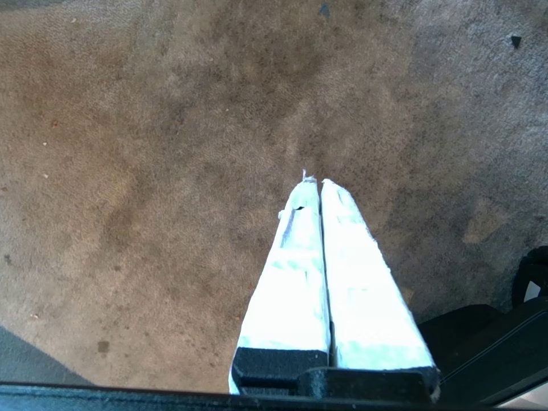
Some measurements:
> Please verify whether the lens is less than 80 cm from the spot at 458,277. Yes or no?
Yes.
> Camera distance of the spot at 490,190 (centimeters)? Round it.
48 cm.
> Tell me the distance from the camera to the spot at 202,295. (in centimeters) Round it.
53 cm.
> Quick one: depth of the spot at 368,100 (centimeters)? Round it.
46 cm.
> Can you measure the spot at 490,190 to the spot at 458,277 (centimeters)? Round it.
13 cm.
